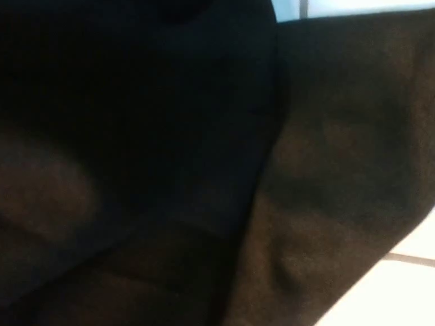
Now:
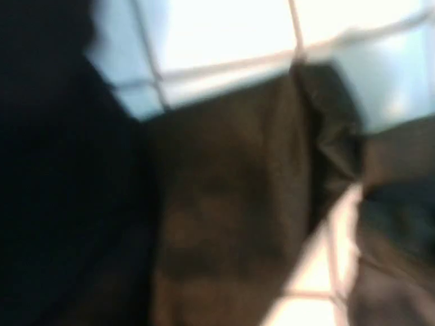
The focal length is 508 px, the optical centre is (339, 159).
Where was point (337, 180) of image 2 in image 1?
out of view
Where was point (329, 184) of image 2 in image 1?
out of view
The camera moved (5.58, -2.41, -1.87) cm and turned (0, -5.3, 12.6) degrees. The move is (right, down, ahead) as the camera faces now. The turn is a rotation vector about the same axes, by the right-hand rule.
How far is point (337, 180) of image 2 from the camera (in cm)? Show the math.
Match in image 1: out of view, so can't triangulate
Depth by eye ≈ 15.6 cm
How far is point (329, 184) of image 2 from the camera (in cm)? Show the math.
Match in image 1: out of view, so can't triangulate
Depth by eye ≈ 15.7 cm
